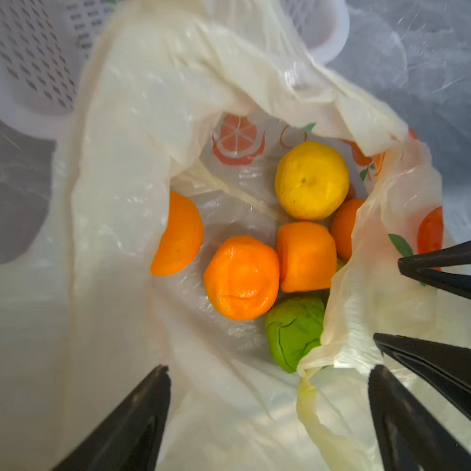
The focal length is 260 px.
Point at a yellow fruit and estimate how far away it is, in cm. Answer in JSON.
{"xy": [312, 169], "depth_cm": 24.3}
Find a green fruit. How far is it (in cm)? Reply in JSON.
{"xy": [294, 321], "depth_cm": 24.4}
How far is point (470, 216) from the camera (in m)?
0.37
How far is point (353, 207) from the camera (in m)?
0.27
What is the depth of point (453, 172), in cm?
36.9
